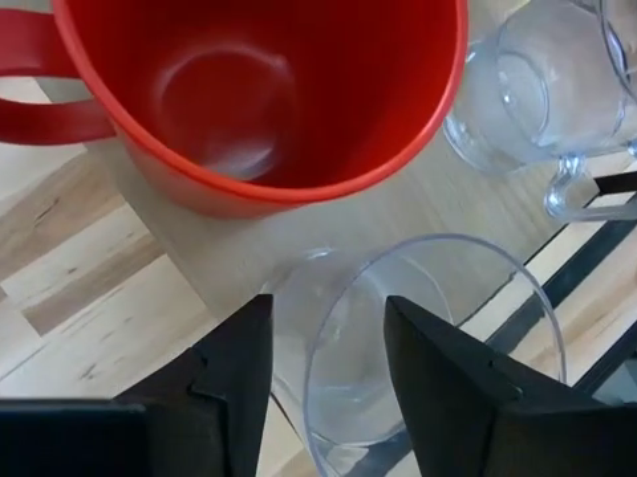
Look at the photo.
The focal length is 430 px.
### Looking at this photo, is the spot at pixel x=40, y=296 farther from the camera than the spot at pixel x=264, y=255? Return a boolean.
true

### please estimate depth for the spot at pixel x=37, y=54
It's about 3.5 inches away.

### Which object has the greater depth, the spot at pixel x=47, y=313 or the spot at pixel x=462, y=402?
The spot at pixel x=47, y=313 is further.

